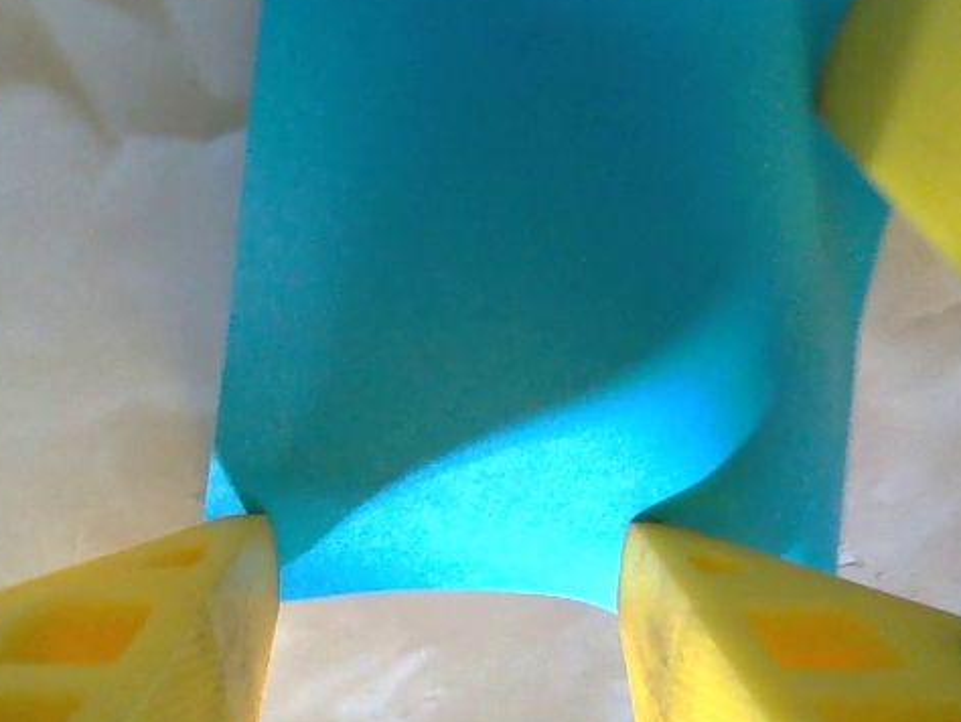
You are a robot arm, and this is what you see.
To center the sheet @ [538, 181] on the gripper's axis, what sideways and vertical motion is required (centimetres)? Roughly is fine.
Answer: 1 centimeter right / 4 centimeters up
From this vantage point, how far off is the sheet @ [538, 181] (centimetres)? Roughly is fine.
Answer: ~8 centimeters
